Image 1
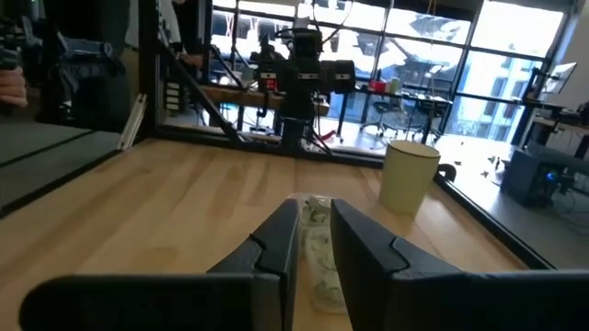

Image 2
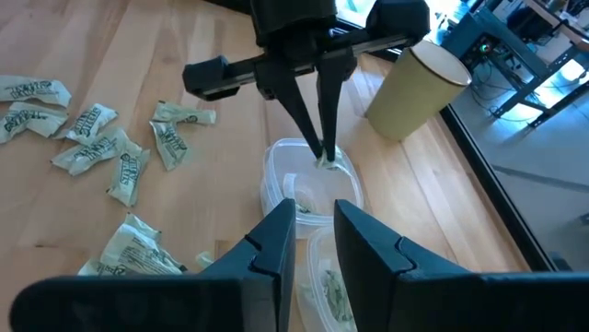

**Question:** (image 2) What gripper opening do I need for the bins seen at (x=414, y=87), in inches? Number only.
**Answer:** 3.3

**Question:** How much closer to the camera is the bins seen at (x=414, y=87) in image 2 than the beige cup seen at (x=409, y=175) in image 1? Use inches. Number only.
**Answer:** 5.5

